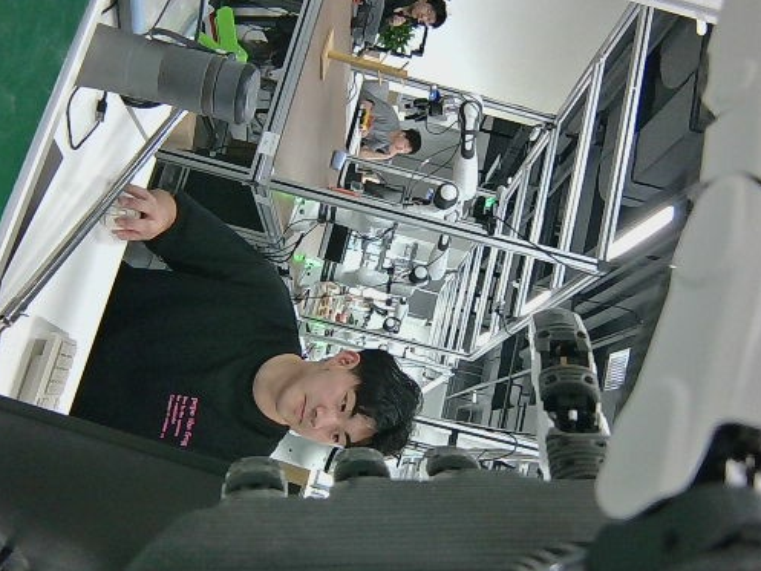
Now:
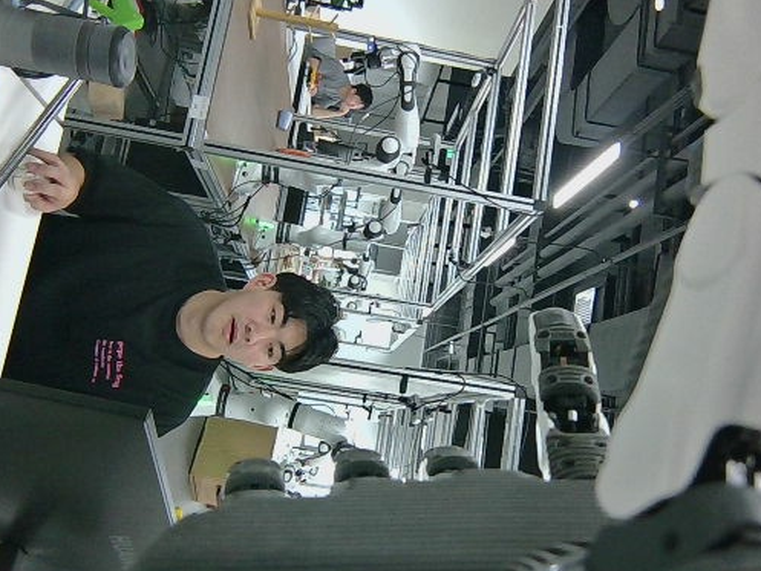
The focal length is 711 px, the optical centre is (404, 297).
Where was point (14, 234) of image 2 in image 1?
[98, 262]
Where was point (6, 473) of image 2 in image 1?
[120, 536]
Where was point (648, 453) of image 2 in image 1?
on the gripper
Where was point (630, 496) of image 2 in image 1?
on the gripper
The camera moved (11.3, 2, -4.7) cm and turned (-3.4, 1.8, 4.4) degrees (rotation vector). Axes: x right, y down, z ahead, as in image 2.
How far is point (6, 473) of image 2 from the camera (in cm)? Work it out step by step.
In image 1: (120, 536)
Lens distortion: small
Without the rotation = (120, 536) rotated by (3.4, -1.8, -4.4) degrees = (117, 514)
Parallax in x = 117 - 6 = 111 px
Pixels from centre = 117 - 404 = -287 px
Depth = (focal length · move right - pixels from centre · move ahead) / parallax = (711 · 11.3 - (-287) · (-4.7)) / 111 = (8034.3 - 1348.9) / 111 = 6685.4 / 111 = 60.2 cm
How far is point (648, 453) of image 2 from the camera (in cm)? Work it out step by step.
In image 1: it moves with the camera, so can't triangulate
Estimated depth ≈ 11.3 cm
